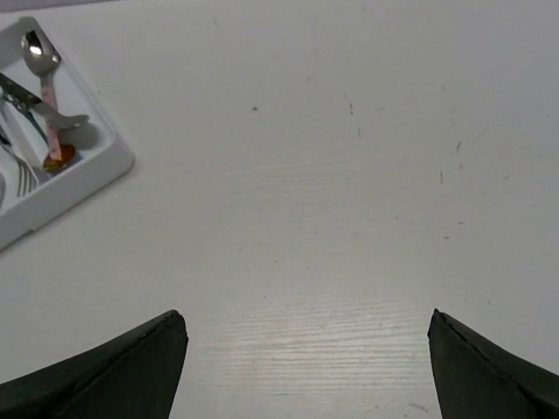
> The white cutlery tray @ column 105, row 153, left or right of the fingertips, and how much?
(1) 0.226 m right
(2) 0.226 m left
2
> what's the forward distance to the white cutlery tray from the fingertips along the gripper's pointing direction
(1) 0.312 m
(2) 0.580 m
1
